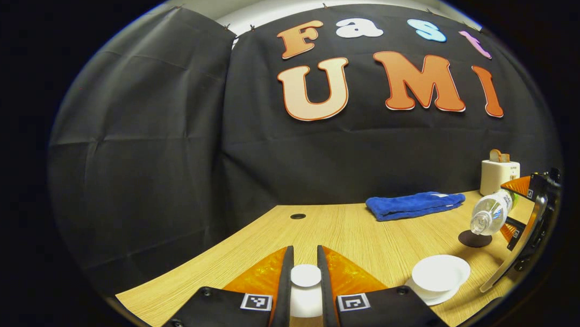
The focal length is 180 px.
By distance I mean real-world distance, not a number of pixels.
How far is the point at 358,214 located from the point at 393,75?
2.156ft

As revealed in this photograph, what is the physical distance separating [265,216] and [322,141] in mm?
415

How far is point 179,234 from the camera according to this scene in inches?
18.50

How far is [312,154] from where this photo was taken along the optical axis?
716 mm

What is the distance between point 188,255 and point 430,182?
3.282 feet

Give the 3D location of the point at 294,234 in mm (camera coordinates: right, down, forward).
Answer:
(12, 234, 462)

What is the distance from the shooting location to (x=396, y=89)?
21.00 inches

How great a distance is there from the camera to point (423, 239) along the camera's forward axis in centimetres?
28.7

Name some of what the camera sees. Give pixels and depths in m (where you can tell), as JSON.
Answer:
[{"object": "bottle", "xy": [491, 213]}, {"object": "tabletop", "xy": [345, 237], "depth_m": 0.406}, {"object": "white teacup lid", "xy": [305, 276]}]

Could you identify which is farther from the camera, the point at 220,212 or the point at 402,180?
the point at 220,212

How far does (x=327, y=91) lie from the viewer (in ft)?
2.206

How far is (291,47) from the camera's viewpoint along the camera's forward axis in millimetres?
735

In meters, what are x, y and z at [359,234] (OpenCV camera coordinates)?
(0.190, 0.221, 0.407)

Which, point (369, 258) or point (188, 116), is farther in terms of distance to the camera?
point (188, 116)

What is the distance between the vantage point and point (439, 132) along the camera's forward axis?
0.485 meters

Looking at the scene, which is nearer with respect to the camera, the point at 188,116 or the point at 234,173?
the point at 188,116

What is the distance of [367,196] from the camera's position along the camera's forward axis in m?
0.653

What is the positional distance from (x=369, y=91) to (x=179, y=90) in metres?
0.783
